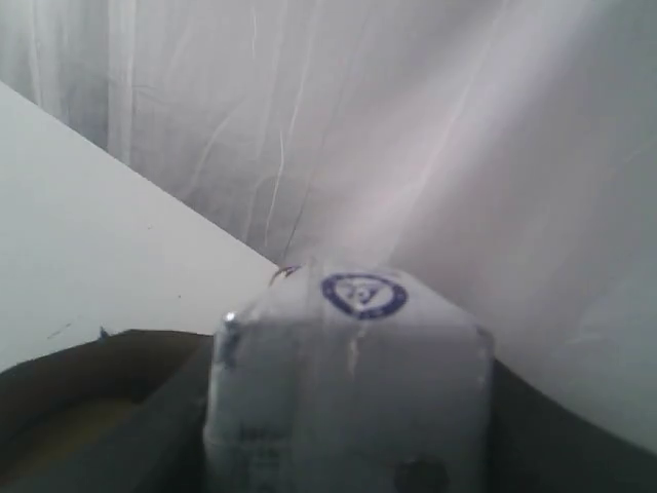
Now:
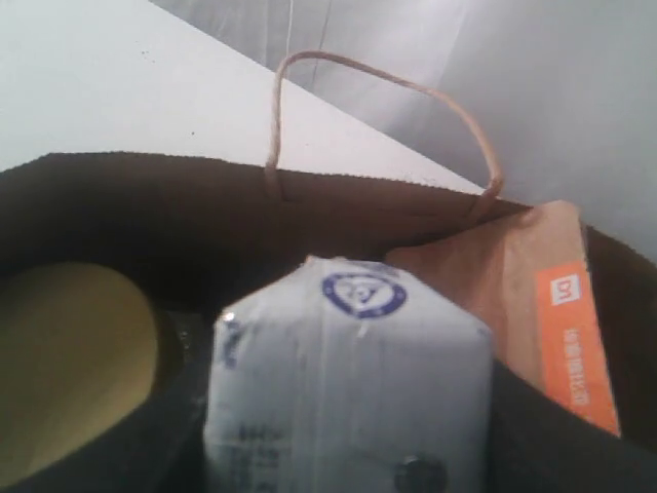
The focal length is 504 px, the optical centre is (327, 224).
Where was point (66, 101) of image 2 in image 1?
[82, 265]
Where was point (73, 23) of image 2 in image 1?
[95, 201]
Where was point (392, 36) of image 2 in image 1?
[350, 230]
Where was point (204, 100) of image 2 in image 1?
[196, 269]
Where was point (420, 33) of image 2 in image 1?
[371, 231]
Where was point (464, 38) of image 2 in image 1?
[403, 238]
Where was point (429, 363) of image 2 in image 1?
moved
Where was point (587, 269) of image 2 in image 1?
hidden
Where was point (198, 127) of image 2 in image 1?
[188, 292]
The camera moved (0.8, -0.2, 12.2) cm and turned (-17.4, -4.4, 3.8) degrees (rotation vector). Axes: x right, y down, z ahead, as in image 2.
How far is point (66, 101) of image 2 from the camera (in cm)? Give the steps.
In image 1: (82, 265)
Lens distortion: small
Without the rotation = (82, 265) rotated by (17.4, 4.4, -3.8) degrees = (123, 126)
Shift in x = 123 − 66 = 57 px
Pixels from centre = 123 − 327 = -204 px
Depth = (focal length × move right − pixels from centre × move ahead) ÷ shift = (504 × 0.8 − (-204) × 12.2) ÷ 57 = (403.2 − (-2488.8)) ÷ 57 = 2892 ÷ 57 = 50.7 cm
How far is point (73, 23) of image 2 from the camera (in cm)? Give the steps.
In image 1: (95, 201)
Lens distortion: small
Without the rotation = (95, 201) rotated by (17.4, 4.4, -3.8) degrees = (123, 59)
Shift in x = 123 − 73 = 50 px
Pixels from centre = 123 − 327 = -204 px
Depth = (focal length × move right − pixels from centre × move ahead) ÷ shift = (504 × 0.8 − (-204) × 12.2) ÷ 50 = (403.2 − (-2488.8)) ÷ 50 = 2892 ÷ 50 = 57.8 cm
